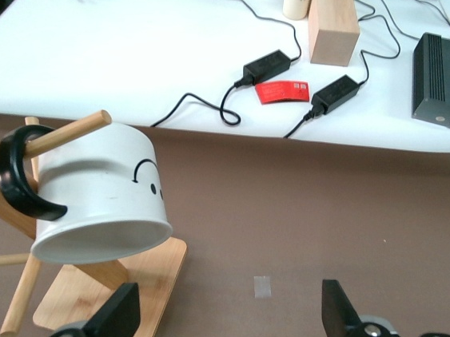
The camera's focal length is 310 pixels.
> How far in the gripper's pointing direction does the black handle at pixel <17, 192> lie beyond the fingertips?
0.7 inches.
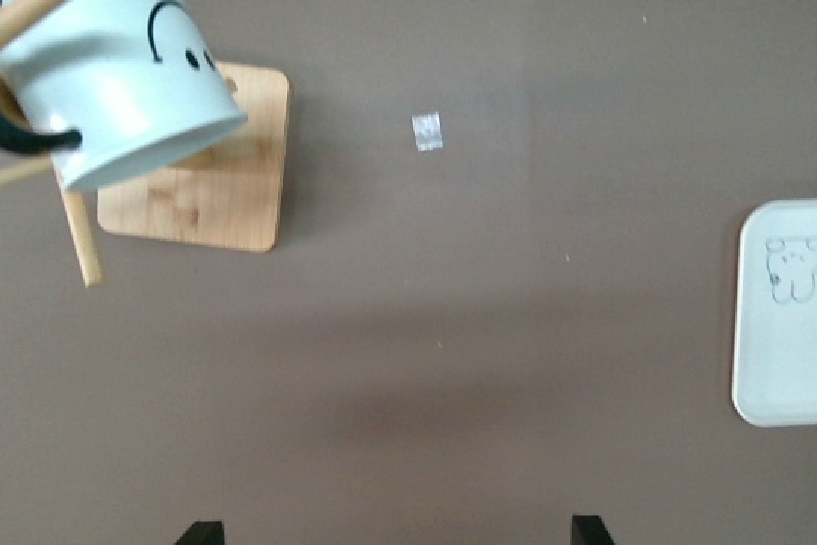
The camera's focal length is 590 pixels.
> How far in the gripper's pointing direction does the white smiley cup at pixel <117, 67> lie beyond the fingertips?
3.9 inches.
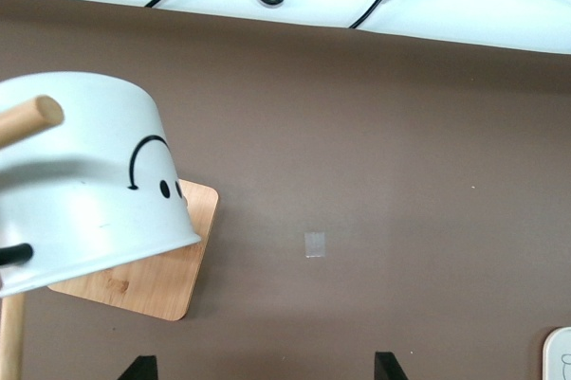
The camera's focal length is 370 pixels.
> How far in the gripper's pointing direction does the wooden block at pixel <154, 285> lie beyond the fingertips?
10.0 inches.
